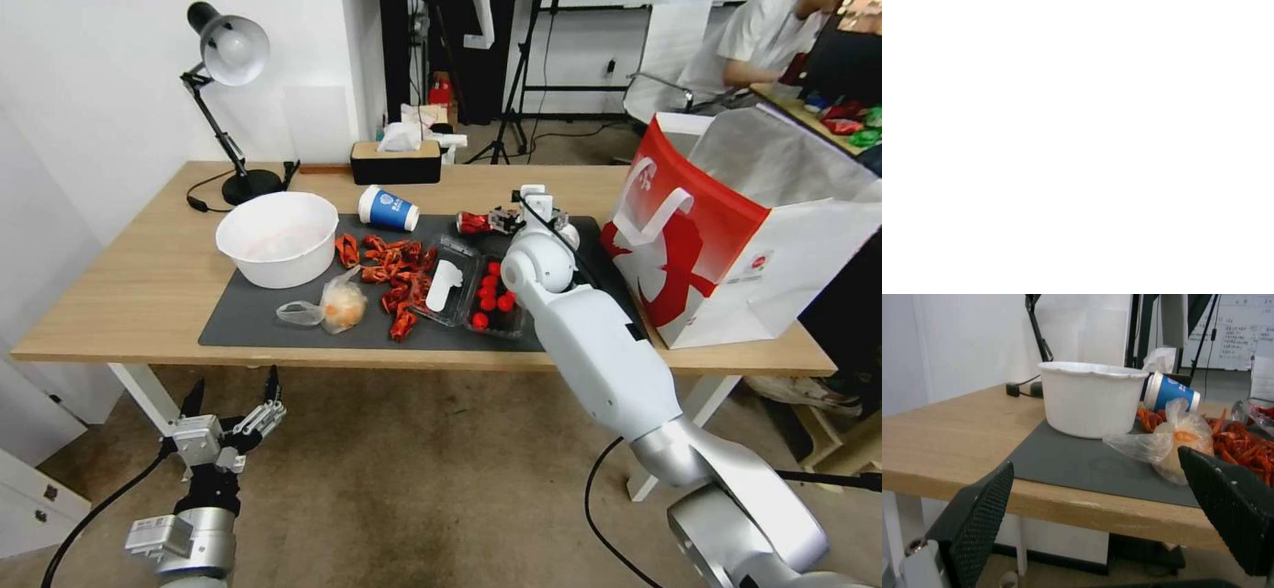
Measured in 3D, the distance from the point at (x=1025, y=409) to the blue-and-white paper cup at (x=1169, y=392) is 37.0cm.
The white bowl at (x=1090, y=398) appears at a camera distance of 33.5cm.
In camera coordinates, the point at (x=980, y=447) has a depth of 32.4cm.
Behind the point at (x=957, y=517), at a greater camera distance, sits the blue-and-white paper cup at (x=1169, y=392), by 42.1cm.
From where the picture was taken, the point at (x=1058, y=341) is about 81.6cm away.
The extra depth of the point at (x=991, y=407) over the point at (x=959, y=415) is 7.6cm.
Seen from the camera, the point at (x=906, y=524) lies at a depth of 37.7cm.
